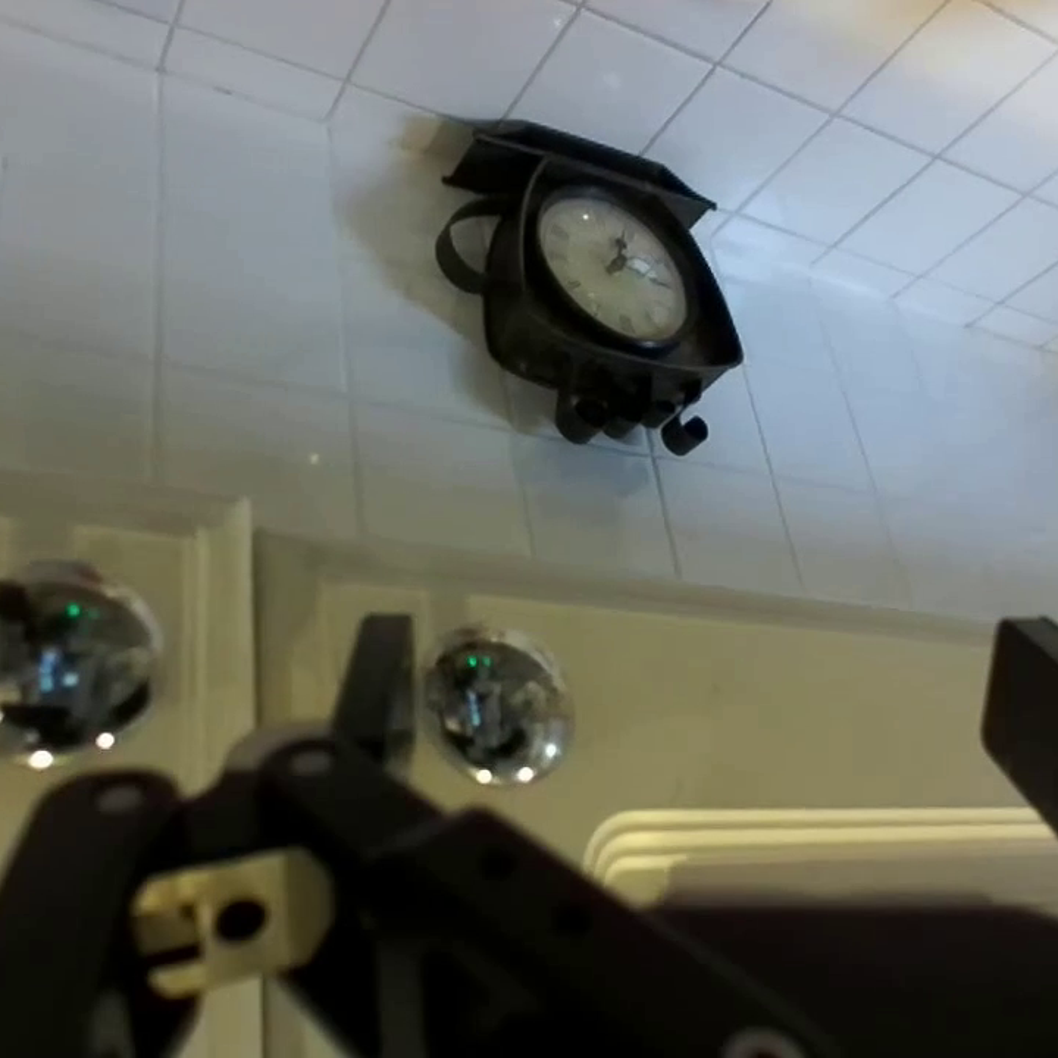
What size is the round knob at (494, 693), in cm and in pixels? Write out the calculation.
Physical size ≈ 3.1 cm
Edge pixels: (470, 626), (527, 783)
Size in the image = √((527 − 470)² + (783 − 626)²) = 167 px
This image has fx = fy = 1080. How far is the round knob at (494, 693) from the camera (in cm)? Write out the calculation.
Depth = focal length × physical size / size in the image = 1080 × 3.1 / 167 = 20.0 cm
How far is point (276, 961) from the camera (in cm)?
11.6
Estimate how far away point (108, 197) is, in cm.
59.0
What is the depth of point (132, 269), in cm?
57.8
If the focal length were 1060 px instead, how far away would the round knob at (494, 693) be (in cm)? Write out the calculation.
Depth = focal length × physical size / size in the image = 1060 × 3.1 / 167 = 19.7 cm
